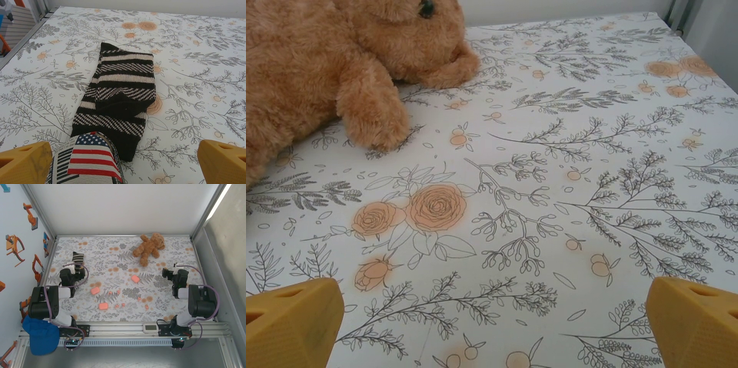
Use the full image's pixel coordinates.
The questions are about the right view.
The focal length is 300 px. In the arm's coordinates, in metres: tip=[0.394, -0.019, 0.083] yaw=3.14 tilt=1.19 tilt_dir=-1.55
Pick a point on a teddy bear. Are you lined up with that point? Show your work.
Teddy bear: at (330, 69)
Going straight down, the gripper lands at: (502, 349)
Error right in the picture ≈ -0.124 m
Error up in the picture ≈ 0.181 m
Picture right, in the arm's axes = (cos(yaw), sin(yaw)) = (cos(3.14), sin(3.14)) = (-1.000, 0.002)
Picture up, in the arm's axes = (-sin(yaw), cos(yaw)) = (-0.002, -1.000)
Move = error right * picture right + error up * picture up = -0.124 * (-1.000, 0.002) + 0.181 * (-0.002, -1.000) = (0.124, -0.181) m
Target = tip + move = (0.394, -0.019) + (0.124, -0.181) = (0.518, -0.200) m
Length of the move = sqrt(0.124^2 + (-0.181)^2) = 0.219 m
Lined up (within 0.02 m)? 0.219 >= 0.02, so no
